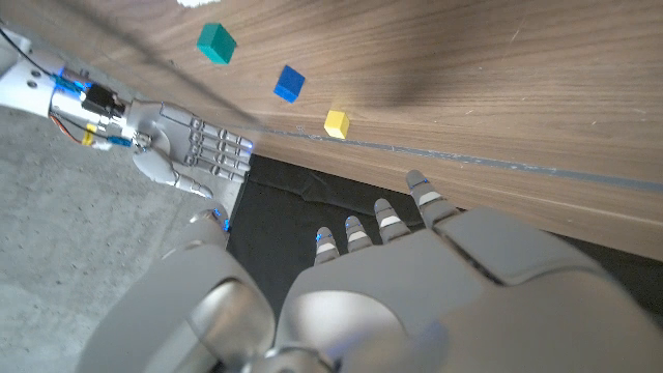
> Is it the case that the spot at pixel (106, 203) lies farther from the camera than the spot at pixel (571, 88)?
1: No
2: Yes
2: Yes
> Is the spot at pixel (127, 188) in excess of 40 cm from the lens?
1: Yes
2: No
1: Yes
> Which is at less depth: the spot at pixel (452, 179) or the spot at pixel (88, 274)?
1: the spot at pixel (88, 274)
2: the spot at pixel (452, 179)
2: the spot at pixel (452, 179)
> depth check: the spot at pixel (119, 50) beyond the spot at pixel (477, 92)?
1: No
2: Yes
2: Yes
